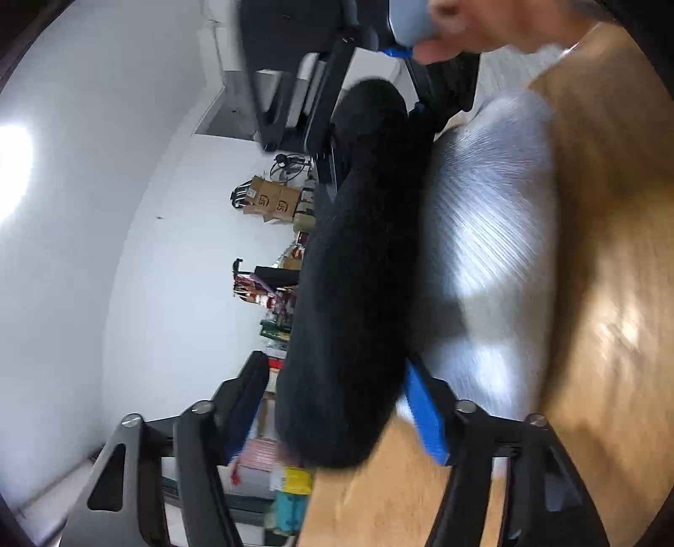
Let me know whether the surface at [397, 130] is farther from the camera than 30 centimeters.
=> no
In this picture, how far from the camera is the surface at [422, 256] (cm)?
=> Its depth is about 11.4 centimeters.
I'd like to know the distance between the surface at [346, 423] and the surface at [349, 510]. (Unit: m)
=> Straight line: 0.266 meters.
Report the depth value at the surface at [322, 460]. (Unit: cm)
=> That's 10.6 centimeters.
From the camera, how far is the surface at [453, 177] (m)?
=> I'd estimate 0.099 meters.
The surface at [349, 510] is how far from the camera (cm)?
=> Estimated at 24.0 centimeters.
